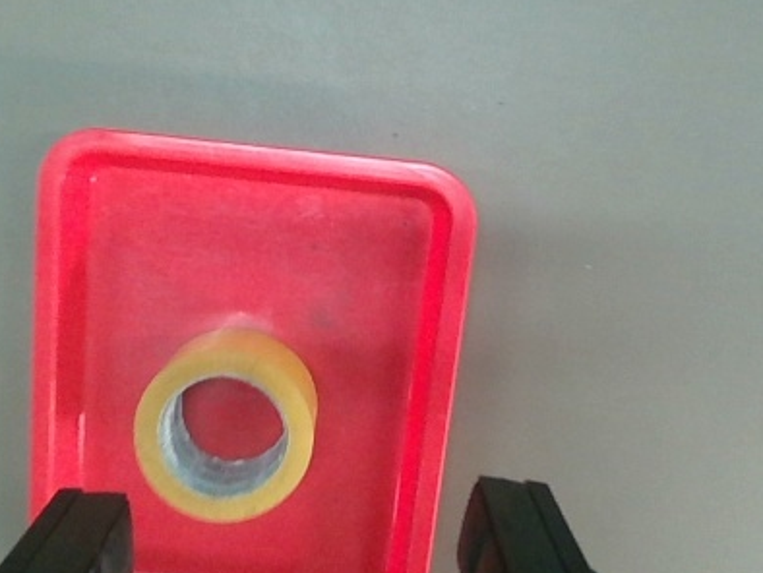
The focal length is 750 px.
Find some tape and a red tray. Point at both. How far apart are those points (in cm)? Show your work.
Tape: pixel (217, 490), depth ≈ 45.7 cm
Red tray: pixel (175, 239), depth ≈ 48.3 cm
Offset in the image plane ≈ 15.8 cm
Depth offset = 48.3 - 45.7 = 2.6 cm
Straight-line distance = sqrt(offset in the image plane^2 + depth offset^2) = sqrt(15.8^2 + 2.6^2) = 16.0 cm
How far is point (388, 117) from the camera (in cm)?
46.8
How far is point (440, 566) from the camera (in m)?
0.522
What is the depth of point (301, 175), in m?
0.461
